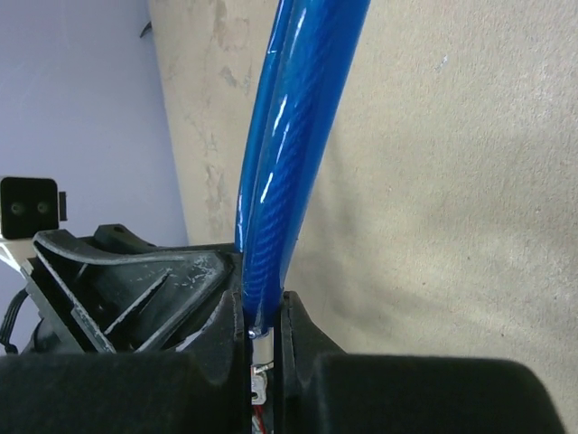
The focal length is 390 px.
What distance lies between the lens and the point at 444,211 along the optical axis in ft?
0.55

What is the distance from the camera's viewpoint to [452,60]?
14.9cm

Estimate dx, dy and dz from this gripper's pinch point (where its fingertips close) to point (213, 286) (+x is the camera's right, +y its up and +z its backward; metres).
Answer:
(-0.030, -0.008, -0.056)

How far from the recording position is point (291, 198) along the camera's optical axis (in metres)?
0.09

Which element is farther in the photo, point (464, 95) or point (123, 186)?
point (123, 186)

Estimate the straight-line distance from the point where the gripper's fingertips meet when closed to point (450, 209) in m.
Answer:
0.08

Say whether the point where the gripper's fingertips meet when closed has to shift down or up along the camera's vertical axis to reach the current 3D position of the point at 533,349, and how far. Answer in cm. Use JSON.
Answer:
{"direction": "down", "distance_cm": 2.0}

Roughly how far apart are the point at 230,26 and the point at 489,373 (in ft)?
1.10

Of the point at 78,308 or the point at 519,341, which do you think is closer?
the point at 519,341

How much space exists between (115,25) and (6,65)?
0.521ft

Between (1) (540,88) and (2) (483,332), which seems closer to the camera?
(1) (540,88)

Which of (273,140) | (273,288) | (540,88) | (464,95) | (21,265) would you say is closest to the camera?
(273,140)

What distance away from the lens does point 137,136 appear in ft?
2.01

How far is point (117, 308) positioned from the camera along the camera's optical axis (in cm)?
22.1

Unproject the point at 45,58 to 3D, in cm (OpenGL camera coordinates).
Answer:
(-34.5, 22.5, -53.7)

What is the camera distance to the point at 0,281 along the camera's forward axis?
0.56 metres

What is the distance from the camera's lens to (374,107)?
19.1 centimetres

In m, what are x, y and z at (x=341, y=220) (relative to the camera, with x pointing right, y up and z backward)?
(0.031, -0.002, -0.236)

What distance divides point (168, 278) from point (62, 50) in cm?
50.1

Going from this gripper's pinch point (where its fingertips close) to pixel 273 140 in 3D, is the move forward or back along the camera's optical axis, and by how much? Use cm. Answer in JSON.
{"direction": "back", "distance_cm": 6.6}

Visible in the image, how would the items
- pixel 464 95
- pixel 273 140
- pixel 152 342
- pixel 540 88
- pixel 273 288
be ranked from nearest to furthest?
1. pixel 273 140
2. pixel 273 288
3. pixel 540 88
4. pixel 464 95
5. pixel 152 342

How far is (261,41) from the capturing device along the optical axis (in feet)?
0.91

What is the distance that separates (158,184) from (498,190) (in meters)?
0.58

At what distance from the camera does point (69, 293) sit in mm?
217

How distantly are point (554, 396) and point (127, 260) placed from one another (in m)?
0.20

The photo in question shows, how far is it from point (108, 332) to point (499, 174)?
20.2 cm

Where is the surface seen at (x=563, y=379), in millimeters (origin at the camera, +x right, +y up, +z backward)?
(94, -56, -137)
